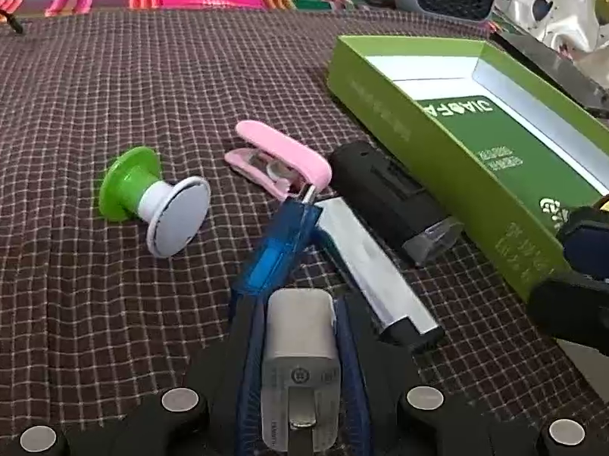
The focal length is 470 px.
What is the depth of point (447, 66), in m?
0.330
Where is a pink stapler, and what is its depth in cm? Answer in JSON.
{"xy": [273, 161], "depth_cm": 21.1}
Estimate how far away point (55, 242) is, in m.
0.169
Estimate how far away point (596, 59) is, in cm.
72.8
